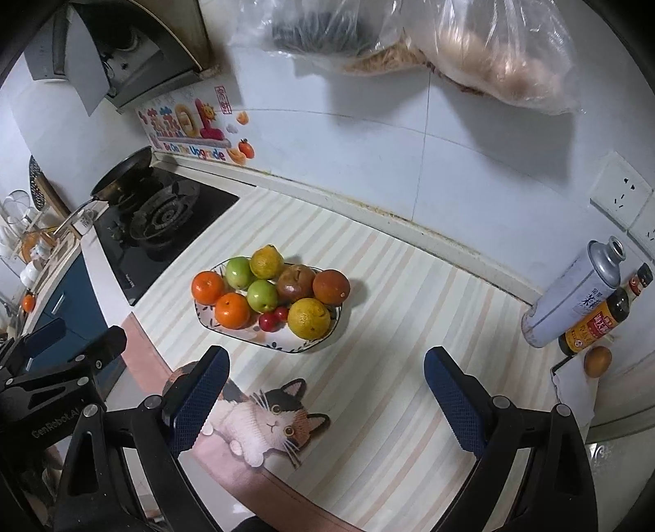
Input: How far is the spot at (384, 463) to the spot at (523, 200) in inches? Answer in JSON.
Output: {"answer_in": 16.9}
Input: Looking at this photo, is the spot at (234, 145) farther from the camera than the spot at (523, 200)? Answer in JSON.
Output: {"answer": true}
Input: Give me the range from the camera to the spot at (384, 463). I need it in inches. Answer in JSON.
Output: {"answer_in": 11.1}
Input: Checking: how far is the spot at (446, 197) from my camera right now in inches? Answer in JSON.
Output: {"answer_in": 14.5}
Input: How far does the camera sit from the spot at (405, 357) in inches? Answer in JSON.
Output: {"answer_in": 14.5}
Input: I'd like to know the distance between the spot at (234, 145) and the spot at (136, 213). I need it in inches. Answer in JSON.
Output: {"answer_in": 14.4}
Input: Can you estimate how far the spot at (446, 197) is from the spot at (163, 275) in inches? Answer in JSON.
Output: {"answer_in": 24.3}
